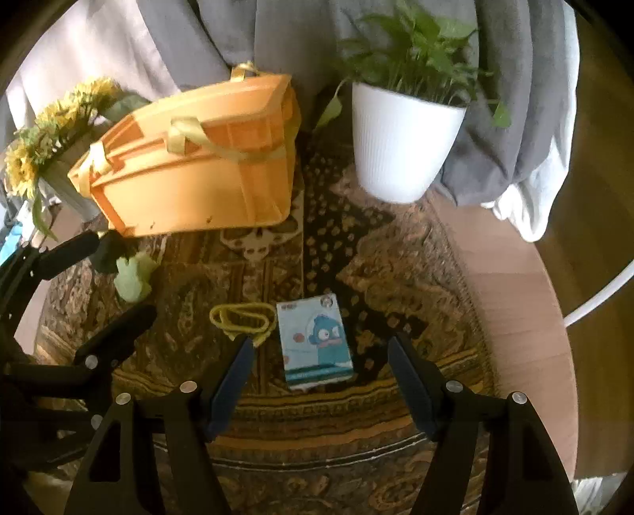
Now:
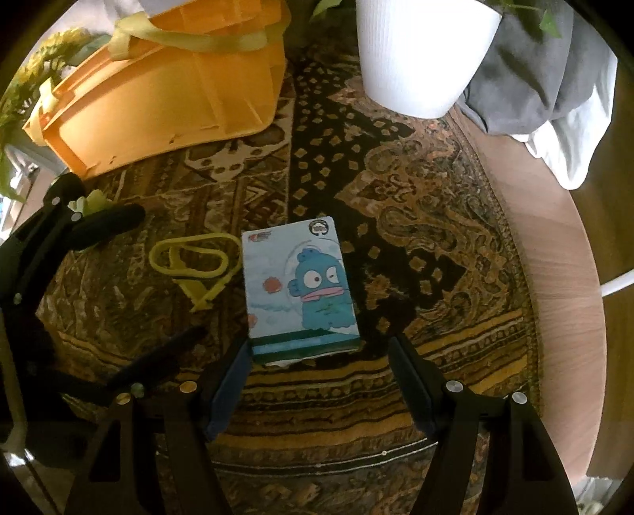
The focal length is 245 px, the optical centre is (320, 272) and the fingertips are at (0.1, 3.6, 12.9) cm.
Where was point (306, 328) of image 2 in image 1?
[320, 363]
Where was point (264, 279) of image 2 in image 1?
[293, 334]
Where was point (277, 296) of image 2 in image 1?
[302, 344]
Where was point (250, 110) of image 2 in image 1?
[273, 206]
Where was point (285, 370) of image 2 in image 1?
[305, 393]
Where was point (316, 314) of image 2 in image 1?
[326, 355]
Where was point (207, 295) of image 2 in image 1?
[254, 344]
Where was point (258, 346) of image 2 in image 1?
[290, 374]
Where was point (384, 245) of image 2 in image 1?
[369, 310]
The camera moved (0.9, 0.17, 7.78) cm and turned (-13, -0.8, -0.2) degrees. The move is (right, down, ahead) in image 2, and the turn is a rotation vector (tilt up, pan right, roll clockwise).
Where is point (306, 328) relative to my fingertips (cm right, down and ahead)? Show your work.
Match in image 1: (320, 363)
Lens distortion: too large to triangulate
Depth by eye ≈ 11.1 cm
Right of the camera = (x - centre x) × depth / focal length = (306 - 320) × 11.1 / 245 = -0.6 cm
Down from the camera = (y - centre y) × depth / focal length = (328 - 272) × 11.1 / 245 = 2.5 cm
Offset = (right, down, depth) - fingertips = (-0.6, 2.5, 11.1) - (0.1, 3.6, 12.9) = (-0.7, -1.1, -1.8) cm
Is that point where the fingertips would close? maybe
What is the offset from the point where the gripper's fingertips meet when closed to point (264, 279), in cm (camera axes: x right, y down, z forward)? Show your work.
Match in image 1: (293, 334)
Lens distortion: small
With the camera's turn undone = (293, 334) rotated by (13, 0.8, 0.2) degrees = (297, 277)
Parallax in x = 297 - 264 = 33 px
Pixels from centre = 297 - 320 = -23 px
Depth = (focal length × move right - pixels from centre × move ahead) / parallax = (245 × 0.9 - (-23) × 7.78) / 33 = (220.5 - (-178.94)) / 33 = 399.44 / 33 = 12.1 cm
Right of the camera = (x - centre x) × depth / focal length = (264 - 320) × 12.1 / 245 = -2.8 cm
Down from the camera = (y - centre y) × depth / focal length = (279 - 272) × 12.1 / 245 = 0.3 cm
Offset = (right, down, depth) - fingertips = (-2.8, 0.3, 12.1) - (0.1, 3.6, 12.9) = (-2.9, -3.3, -0.8) cm
Is that point where the fingertips would close? no
